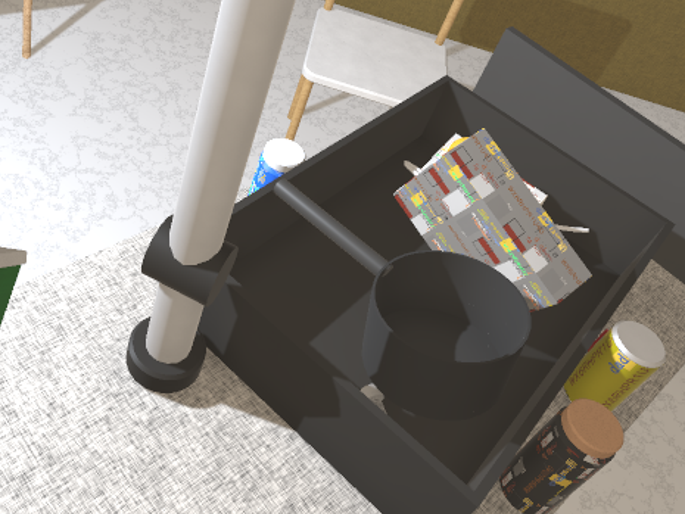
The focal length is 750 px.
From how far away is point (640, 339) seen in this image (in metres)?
0.934

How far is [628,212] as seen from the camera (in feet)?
3.749

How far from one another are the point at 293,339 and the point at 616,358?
0.397m

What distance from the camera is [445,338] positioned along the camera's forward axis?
920mm

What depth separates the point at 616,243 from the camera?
1.178 meters

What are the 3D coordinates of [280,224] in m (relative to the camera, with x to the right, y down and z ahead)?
(-0.084, -0.044, 1.015)

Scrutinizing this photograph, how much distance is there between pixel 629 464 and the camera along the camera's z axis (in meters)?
2.158

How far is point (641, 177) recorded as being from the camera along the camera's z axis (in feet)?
4.371

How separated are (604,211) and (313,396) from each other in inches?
23.52

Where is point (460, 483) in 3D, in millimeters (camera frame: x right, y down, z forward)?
(107, 208, 728)

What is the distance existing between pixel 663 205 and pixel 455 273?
59.0 cm

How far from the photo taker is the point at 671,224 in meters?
1.119

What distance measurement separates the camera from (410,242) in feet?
3.614

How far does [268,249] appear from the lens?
1005 millimetres

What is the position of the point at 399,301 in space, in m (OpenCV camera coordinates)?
(0.068, 0.053, 0.931)
